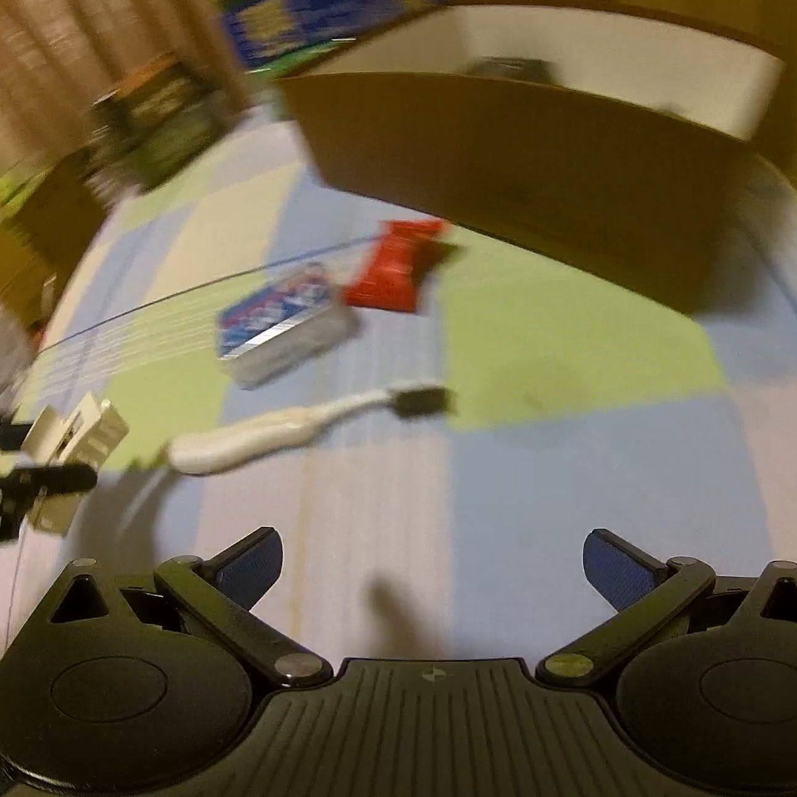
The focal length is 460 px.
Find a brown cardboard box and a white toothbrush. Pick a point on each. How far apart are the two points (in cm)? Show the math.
Brown cardboard box: at (532, 174), depth ≈ 22.3 cm
White toothbrush: at (287, 430), depth ≈ 24.0 cm
Gap in the image plane ≈ 19.3 cm
Depth gap = 24.0 - 22.3 = 1.7 cm
Straight-line distance = √(gap in the image plane² + depth gap²) = √(19.3² + 1.7²) = 19.4 cm
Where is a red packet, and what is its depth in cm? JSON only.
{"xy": [397, 266], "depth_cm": 27.0}
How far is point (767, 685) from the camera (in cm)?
4.2
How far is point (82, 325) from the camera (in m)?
0.392
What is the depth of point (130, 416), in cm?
30.0
